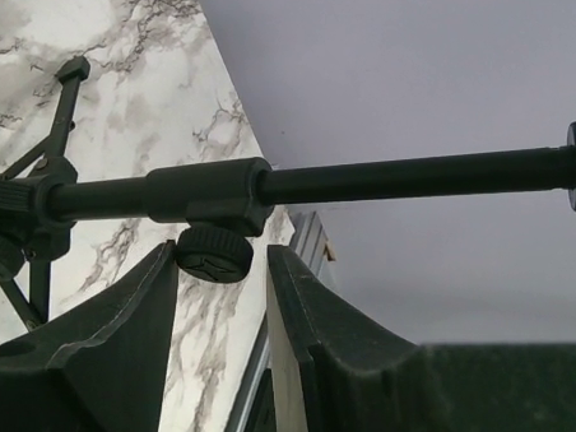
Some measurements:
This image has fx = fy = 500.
### How far off is pixel <264, 398> from whoever took this picture?
[A] 47.9 cm [B] 91.1 cm [C] 25.1 cm
A

### How far off is pixel <473, 72> from whoever took this picture?
[A] 20.9 cm [B] 14.2 cm [C] 44.8 cm [D] 30.6 cm
C

### How far off is pixel <479, 59> from whoever took this picture?
[A] 43.7 cm [B] 28.1 cm [C] 18.0 cm
A

### How far off is pixel <159, 73> from whoever took this picture?
[A] 53.1 cm [B] 116.9 cm [C] 78.8 cm [D] 35.8 cm
D

### How far off is pixel <9, 73> from whoever took this picture?
[A] 14.1 cm [B] 24.1 cm [C] 41.1 cm
B

